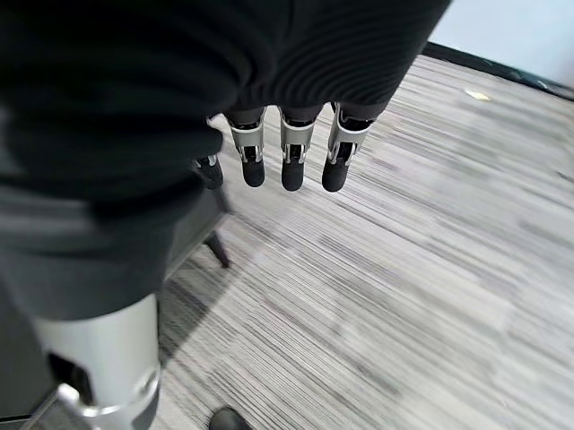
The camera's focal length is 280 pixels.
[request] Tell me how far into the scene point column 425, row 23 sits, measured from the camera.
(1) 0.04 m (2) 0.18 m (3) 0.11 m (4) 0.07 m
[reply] (4) 0.07 m
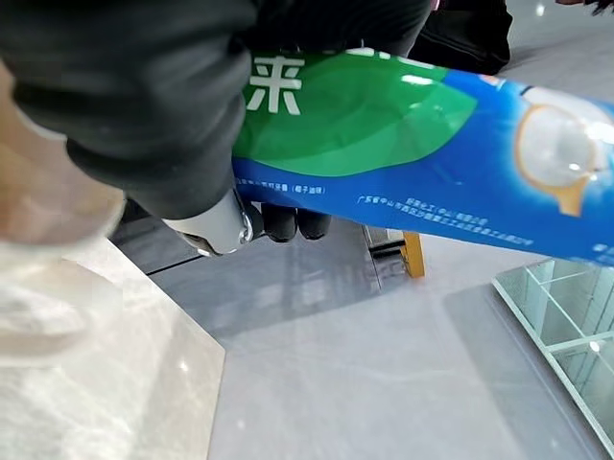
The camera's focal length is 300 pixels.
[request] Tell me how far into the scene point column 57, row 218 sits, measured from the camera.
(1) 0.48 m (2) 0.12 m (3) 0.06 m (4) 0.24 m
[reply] (2) 0.12 m
